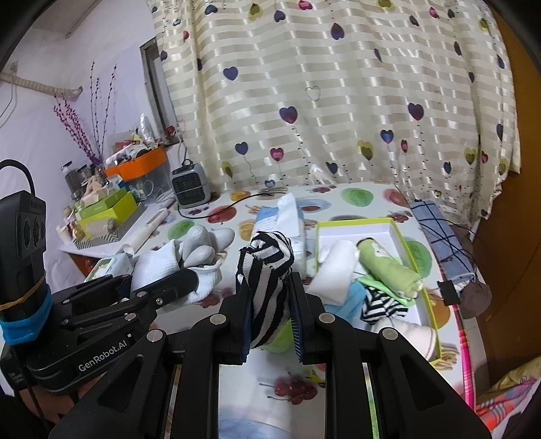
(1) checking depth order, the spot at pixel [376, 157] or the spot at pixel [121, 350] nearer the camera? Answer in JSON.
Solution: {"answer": "spot at pixel [121, 350]"}
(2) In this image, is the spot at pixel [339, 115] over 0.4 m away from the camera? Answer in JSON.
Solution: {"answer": true}
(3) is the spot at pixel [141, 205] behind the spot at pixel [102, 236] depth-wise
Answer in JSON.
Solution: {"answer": true}
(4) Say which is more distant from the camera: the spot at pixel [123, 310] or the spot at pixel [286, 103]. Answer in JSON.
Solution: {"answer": "spot at pixel [286, 103]"}
